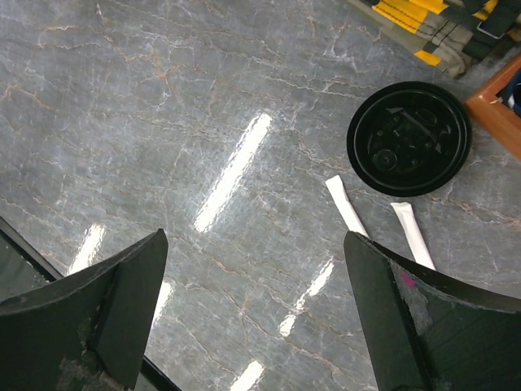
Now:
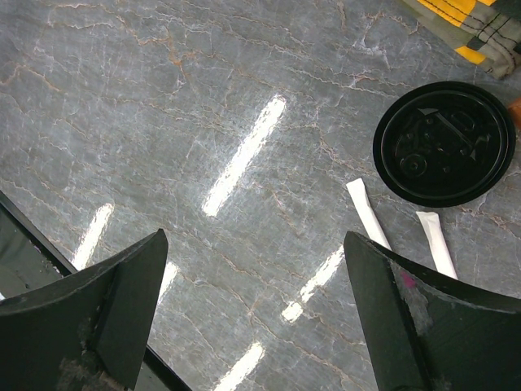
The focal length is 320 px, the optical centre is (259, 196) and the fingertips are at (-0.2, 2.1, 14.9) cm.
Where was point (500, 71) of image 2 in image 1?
[453, 71]
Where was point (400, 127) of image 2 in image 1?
[370, 126]
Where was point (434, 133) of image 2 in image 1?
[401, 129]
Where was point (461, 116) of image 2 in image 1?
[424, 113]
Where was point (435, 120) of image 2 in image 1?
[401, 117]
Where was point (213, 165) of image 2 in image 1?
[200, 171]
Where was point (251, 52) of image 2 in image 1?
[231, 64]
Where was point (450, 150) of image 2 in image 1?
[417, 144]
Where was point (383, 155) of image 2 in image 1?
[357, 152]
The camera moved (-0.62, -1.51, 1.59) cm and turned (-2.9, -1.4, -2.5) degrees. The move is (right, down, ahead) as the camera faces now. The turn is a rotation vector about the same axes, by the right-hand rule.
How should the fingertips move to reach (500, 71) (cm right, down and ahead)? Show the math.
Same point in image 1: (453, 71)
Lens distortion: small
Corrected for the turn = (453, 71) rotated by (2.9, 1.4, 2.5) degrees = (474, 59)
Disparity in x = 474 - 500 = -26 px
Pixels from centre = 474 - 259 = 215 px
Depth = (focal length * move right - pixels from centre * move ahead) / disparity = (320 * (-0.62) - 215 * 1.59) / (-26) = (-198.4 - 341.85) / (-26) = -540.25 / (-26) = 20.8 cm
Right of the camera: about 15.9 cm
Down from the camera: about -8.2 cm
From the fingertips = (right, down, depth) - fingertips = (15.9, -8.2, 20.8) - (-0.2, 2.1, 14.9) = (16.1, -10.3, 5.9) cm
If I closed now, would that point be between the fingertips? no
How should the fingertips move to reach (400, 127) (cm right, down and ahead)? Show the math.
Same point in image 1: (370, 126)
Lens distortion: small
Corrected for the turn = (370, 126) rotated by (2.9, 1.4, 2.5) degrees = (384, 113)
Disparity in x = 384 - 400 = -16 px
Pixels from centre = 384 - 259 = 125 px
Depth = (focal length * move right - pixels from centre * move ahead) / disparity = (320 * (-0.62) - 125 * 1.59) / (-16) = (-198.4 - 198.75) / (-16) = -397.15 / (-16) = 24.8 cm
Right of the camera = (x - centre x) * depth / focal length = (400 - 259) * 24.8 / 320 = 10.9 cm
Down from the camera = (y - centre y) * depth / focal length = (127 - 196) * 24.8 / 320 = -5.3 cm
From the fingertips = (right, down, depth) - fingertips = (10.9, -5.3, 24.8) - (-0.2, 2.1, 14.9) = (11.1, -7.4, 9.9) cm
If I closed now, would that point be between the fingertips? no
